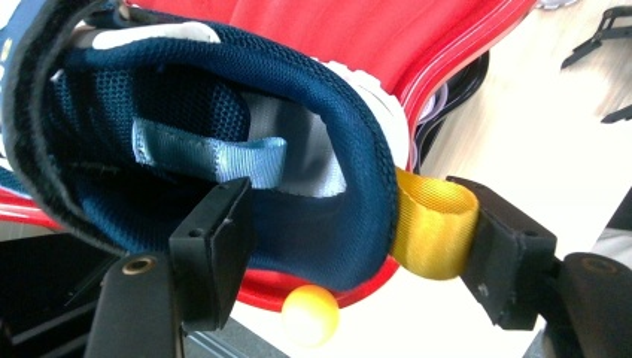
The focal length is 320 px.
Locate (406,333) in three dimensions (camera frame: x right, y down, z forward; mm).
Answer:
(137, 236, 493)

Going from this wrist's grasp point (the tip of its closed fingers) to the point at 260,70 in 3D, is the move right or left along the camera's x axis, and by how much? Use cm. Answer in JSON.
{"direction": "left", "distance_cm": 2.7}

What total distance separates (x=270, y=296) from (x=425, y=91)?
14.2cm

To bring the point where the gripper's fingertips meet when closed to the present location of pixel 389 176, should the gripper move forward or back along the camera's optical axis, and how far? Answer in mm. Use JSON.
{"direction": "back", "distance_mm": 34}

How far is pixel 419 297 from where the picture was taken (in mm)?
484

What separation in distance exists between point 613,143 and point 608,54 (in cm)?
11.1

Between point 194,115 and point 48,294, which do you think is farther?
point 48,294

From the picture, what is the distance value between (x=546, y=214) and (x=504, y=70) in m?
0.20

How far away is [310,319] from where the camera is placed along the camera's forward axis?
15.7cm

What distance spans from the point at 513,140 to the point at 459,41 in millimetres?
332

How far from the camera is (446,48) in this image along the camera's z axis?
0.17 metres

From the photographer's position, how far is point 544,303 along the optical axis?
0.227 ft

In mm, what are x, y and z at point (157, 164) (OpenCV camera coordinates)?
(-58, -5, 117)

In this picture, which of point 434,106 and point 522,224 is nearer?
point 522,224

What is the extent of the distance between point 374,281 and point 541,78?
0.40m

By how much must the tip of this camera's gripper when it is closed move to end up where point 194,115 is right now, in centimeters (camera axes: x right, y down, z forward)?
(-5.3, -3.0, 0.1)

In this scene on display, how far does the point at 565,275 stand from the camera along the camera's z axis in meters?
0.06

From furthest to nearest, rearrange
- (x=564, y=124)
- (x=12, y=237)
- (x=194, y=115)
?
(x=12, y=237) → (x=564, y=124) → (x=194, y=115)

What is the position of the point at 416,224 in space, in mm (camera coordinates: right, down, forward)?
(24, 11, 79)

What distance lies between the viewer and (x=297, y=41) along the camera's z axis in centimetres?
18.7

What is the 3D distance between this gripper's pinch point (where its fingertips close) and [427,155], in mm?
388

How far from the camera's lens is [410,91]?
0.564 feet

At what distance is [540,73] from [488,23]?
338 millimetres

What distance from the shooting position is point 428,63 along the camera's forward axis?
0.554 ft

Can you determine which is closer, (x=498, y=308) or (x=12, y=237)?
(x=498, y=308)

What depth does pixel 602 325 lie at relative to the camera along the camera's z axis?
0.167 feet

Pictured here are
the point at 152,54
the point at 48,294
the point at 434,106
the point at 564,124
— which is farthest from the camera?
the point at 48,294
